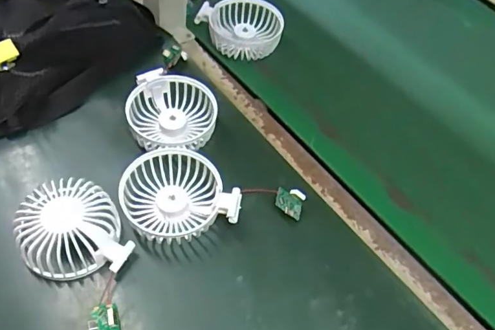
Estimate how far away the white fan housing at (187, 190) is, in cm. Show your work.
Endpoints: (118, 196), (242, 196)
Real size ≈ 11.4 cm
Apparent size = 242 − 118 = 124 px
Focal length ≈ 460 px
Depth = focal length × real size ÷ apparent size = 460 × 11.4 ÷ 124 = 42.3 cm
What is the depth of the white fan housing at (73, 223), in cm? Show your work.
Endpoints: (15, 242), (134, 242)
Real size ≈ 10.2 cm
Apparent size = 134 − 15 = 119 px
Depth = focal length × real size ÷ apparent size = 460 × 10.2 ÷ 119 = 39.4 cm
